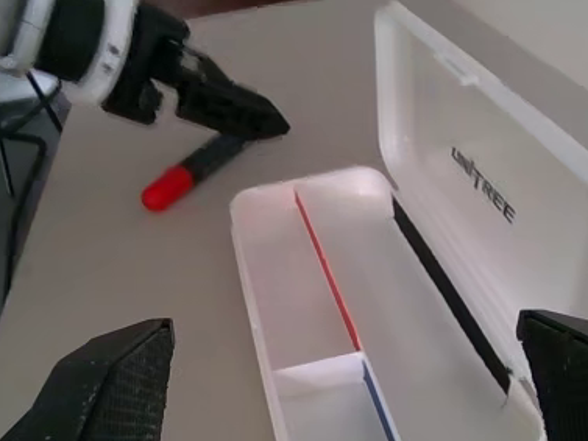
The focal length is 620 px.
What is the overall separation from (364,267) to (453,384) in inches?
3.24

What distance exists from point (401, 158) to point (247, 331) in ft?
0.392

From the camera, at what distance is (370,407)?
0.225 meters

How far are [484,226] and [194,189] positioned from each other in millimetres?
191

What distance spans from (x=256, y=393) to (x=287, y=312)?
0.047m

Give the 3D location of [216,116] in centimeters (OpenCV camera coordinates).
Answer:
(-4.5, -5.9, 36.0)

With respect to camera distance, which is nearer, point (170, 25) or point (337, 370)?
point (337, 370)

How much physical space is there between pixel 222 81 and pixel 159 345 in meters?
0.285

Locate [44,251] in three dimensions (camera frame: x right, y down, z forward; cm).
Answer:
(-13.8, 1.8, 33.9)

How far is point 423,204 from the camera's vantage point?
294mm

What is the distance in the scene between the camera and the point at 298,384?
0.231m

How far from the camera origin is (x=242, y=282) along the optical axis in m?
0.281

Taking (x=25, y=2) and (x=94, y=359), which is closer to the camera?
(x=94, y=359)

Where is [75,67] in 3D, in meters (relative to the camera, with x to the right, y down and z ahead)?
(-0.108, -0.075, 0.311)

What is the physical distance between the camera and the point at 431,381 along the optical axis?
0.231m

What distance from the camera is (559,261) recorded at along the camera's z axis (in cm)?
18.1

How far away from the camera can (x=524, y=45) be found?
50.1 centimetres

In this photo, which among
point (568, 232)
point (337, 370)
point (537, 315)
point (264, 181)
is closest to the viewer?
point (537, 315)

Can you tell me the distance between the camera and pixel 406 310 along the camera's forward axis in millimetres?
265

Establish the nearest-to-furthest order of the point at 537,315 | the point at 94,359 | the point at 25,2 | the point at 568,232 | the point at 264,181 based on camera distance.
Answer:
the point at 94,359 < the point at 537,315 < the point at 568,232 < the point at 25,2 < the point at 264,181

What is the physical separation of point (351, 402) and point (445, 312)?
61mm

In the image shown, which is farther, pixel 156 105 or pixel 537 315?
pixel 156 105

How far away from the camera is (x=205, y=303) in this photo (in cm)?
28.5
